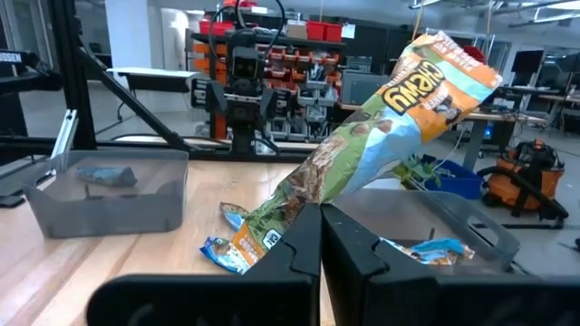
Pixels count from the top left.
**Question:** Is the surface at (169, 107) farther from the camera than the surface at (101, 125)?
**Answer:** Yes

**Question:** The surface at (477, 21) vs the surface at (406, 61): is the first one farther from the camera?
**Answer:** Yes

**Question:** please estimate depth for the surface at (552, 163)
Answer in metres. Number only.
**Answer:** 2.21

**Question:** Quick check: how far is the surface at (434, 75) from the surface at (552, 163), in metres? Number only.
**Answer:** 2.85

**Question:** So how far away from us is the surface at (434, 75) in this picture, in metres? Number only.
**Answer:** 0.12

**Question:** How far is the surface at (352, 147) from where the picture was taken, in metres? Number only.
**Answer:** 0.12

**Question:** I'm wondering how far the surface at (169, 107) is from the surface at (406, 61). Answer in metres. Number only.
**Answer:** 4.44

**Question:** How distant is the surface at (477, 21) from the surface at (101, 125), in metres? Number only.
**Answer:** 5.60

